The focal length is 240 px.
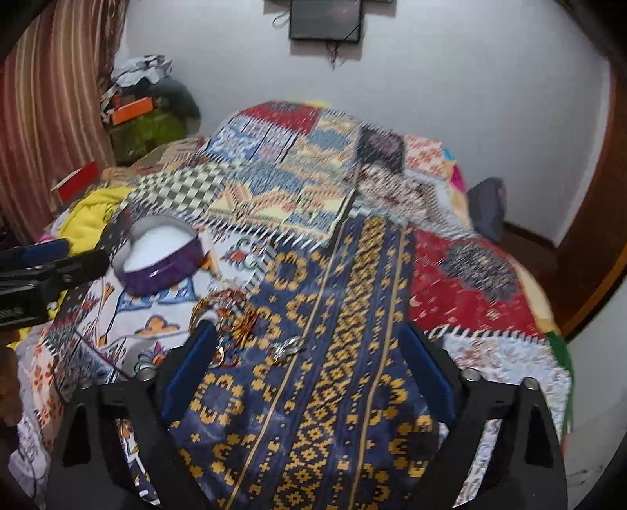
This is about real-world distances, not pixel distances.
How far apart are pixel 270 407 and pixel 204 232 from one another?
0.214m

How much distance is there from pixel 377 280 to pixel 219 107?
5.504 feet

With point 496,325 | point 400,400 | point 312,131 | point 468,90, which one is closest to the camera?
point 400,400

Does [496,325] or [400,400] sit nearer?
[400,400]

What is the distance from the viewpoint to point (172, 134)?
1355mm

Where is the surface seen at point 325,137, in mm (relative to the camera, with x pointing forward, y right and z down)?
(627, 55, -348)

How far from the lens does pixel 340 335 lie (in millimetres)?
198

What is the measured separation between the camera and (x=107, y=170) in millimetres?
749

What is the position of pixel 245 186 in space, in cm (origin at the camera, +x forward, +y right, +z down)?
(31.4, -8.3, -10.0)

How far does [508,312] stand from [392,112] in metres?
1.360

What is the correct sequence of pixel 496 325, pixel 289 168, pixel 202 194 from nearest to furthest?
pixel 496 325
pixel 202 194
pixel 289 168

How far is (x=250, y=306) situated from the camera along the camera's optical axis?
0.690 feet

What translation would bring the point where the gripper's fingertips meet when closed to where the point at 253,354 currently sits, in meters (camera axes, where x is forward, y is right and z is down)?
(0.048, -0.042, 0.038)

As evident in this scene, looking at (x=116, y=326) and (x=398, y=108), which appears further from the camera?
(x=398, y=108)

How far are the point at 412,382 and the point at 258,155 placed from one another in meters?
0.600

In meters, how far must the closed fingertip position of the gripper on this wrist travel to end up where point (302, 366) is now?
0.065

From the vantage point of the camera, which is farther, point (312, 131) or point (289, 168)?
point (312, 131)

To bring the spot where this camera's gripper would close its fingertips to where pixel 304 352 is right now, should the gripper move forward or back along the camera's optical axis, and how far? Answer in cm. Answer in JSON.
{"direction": "forward", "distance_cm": 5.5}

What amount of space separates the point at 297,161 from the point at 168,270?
1.477ft

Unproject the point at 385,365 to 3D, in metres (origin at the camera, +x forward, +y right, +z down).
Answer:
(0.169, 0.062, 0.082)

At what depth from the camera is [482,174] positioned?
1.184 metres

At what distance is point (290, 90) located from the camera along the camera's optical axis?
1.197 m

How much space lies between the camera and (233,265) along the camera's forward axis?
24.4 centimetres

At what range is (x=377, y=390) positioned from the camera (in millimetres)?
150

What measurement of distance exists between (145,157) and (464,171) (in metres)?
1.826

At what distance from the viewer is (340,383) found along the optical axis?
0.168m

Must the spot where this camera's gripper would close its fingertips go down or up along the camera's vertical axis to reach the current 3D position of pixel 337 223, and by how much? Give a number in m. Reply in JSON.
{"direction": "up", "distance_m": 0.076}
